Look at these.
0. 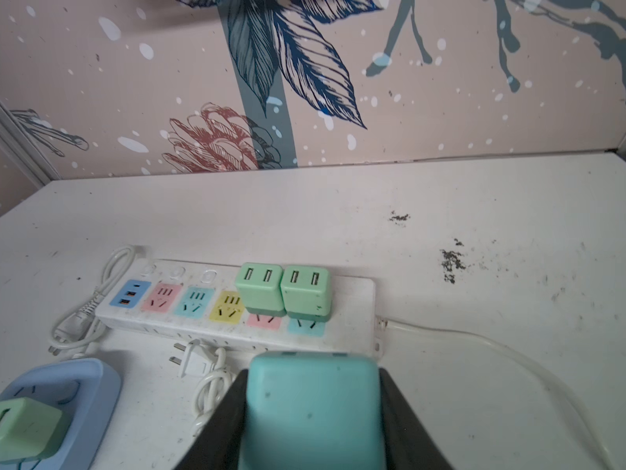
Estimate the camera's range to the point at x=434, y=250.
12.7 inches

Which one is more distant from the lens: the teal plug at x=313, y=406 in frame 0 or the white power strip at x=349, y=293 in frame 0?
The white power strip

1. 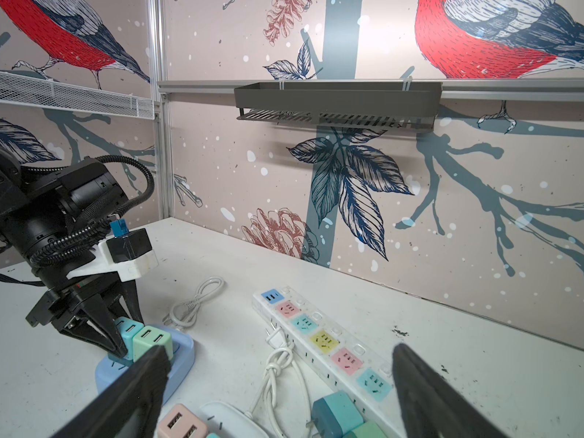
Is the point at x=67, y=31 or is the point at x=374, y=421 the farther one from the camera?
The point at x=67, y=31

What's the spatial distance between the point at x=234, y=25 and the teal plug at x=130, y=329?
28.9 inches

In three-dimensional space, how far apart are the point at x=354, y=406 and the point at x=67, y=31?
36.9 inches

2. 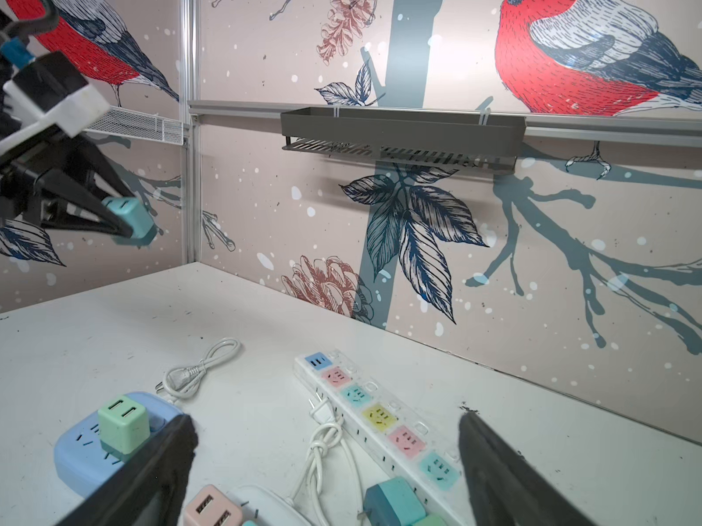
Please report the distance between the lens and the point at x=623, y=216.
20.2 inches

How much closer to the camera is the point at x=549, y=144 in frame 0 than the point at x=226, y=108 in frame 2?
10.8 inches

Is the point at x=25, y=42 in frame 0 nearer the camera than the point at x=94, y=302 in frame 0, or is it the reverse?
The point at x=94, y=302 in frame 0

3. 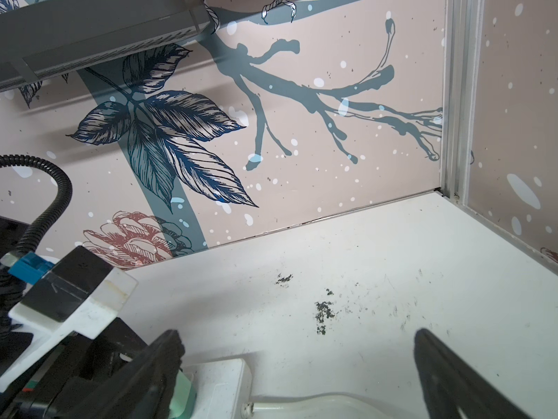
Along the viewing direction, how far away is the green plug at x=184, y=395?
8.6 inches

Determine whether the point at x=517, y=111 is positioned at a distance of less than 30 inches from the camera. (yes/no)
Yes

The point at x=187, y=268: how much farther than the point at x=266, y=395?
9.5 inches

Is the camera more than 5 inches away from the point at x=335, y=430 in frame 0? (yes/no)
No

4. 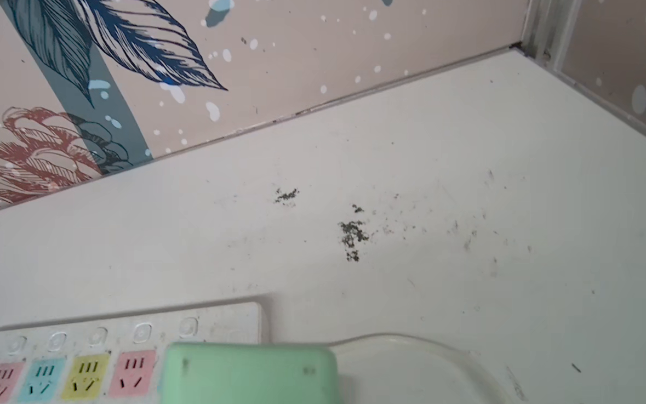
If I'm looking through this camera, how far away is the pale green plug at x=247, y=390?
3.0 inches

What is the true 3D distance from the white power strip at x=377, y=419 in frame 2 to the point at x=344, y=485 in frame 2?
3.1 inches

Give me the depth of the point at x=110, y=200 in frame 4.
17.9 inches

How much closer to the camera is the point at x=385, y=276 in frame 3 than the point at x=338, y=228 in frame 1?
13.6 inches

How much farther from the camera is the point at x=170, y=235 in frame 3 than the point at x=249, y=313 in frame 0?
11.9 inches

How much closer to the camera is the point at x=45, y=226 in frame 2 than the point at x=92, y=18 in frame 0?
7.0 inches

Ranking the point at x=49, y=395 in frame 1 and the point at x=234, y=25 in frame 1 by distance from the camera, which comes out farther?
The point at x=234, y=25 in frame 1

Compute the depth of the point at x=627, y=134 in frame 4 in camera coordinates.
16.4 inches

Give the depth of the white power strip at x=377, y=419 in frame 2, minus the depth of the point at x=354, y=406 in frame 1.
3.1 inches

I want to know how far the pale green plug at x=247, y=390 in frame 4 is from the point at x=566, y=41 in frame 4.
24.8 inches

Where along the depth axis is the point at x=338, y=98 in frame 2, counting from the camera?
25.9 inches

